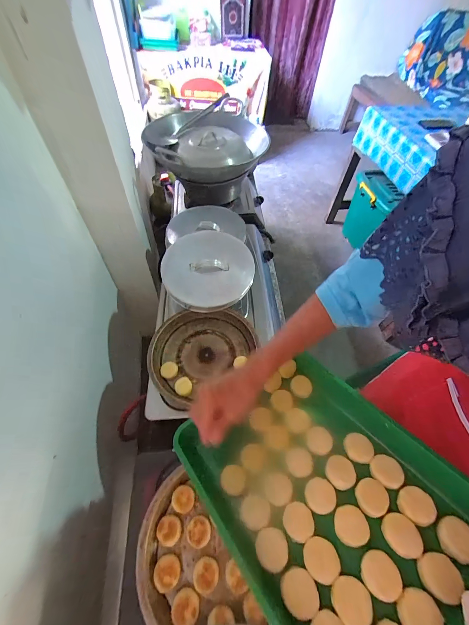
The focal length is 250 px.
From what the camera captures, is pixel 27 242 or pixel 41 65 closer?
pixel 41 65

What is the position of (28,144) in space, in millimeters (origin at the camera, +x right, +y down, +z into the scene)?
(-460, -376, 558)

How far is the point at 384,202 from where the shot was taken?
130.9 centimetres

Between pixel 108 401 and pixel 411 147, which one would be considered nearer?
pixel 108 401

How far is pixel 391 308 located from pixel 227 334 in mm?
407

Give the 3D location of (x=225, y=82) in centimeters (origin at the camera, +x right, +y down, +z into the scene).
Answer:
(-7.7, -189.7, 206.0)

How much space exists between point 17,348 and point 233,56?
97.61 inches

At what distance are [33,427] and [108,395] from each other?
253mm

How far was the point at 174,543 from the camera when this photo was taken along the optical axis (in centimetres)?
41.2

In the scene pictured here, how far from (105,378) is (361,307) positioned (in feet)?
3.378

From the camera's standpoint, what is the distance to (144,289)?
3.411ft

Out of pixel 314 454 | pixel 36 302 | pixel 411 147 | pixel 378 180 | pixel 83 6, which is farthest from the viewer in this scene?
pixel 378 180

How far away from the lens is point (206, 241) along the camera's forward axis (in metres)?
0.735

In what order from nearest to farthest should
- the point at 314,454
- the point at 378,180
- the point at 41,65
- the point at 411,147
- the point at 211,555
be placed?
the point at 314,454 < the point at 211,555 < the point at 41,65 < the point at 411,147 < the point at 378,180

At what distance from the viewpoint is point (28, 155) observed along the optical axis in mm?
584

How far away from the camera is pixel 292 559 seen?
0.982 feet

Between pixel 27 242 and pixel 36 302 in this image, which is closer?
pixel 27 242

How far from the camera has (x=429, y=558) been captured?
282 millimetres

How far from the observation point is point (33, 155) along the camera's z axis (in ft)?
1.916

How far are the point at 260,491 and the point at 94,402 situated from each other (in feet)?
2.909

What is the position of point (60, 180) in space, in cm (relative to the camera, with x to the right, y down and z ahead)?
(-45.3, -34.3, 65.0)

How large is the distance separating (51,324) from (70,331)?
0.067m

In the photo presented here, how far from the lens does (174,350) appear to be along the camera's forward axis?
0.634 m
